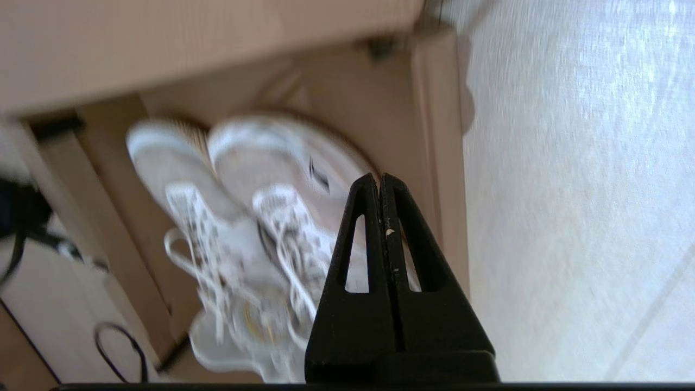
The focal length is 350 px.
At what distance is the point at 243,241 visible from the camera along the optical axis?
30.0 cm

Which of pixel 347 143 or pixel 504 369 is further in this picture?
pixel 504 369

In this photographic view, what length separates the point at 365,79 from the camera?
235 millimetres

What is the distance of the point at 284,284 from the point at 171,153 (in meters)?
0.150

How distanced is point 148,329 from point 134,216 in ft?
0.402

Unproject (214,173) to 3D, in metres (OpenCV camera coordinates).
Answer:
(-0.112, -0.020, 0.292)

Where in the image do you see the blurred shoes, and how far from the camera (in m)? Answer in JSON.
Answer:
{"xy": [244, 227], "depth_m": 0.299}

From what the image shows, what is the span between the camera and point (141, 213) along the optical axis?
33.6cm

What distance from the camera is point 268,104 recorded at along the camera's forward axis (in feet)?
0.896

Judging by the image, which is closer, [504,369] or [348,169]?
[348,169]

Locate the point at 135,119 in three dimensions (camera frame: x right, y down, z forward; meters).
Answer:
(-0.195, -0.070, 0.316)

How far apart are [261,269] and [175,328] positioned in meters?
0.165

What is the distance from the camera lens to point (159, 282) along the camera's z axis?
36.0 cm

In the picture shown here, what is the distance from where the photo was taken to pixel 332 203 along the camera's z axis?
25.5 cm

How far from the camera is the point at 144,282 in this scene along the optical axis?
0.348m

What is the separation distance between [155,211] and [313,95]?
0.208m

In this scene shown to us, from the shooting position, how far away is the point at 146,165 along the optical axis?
0.312 metres
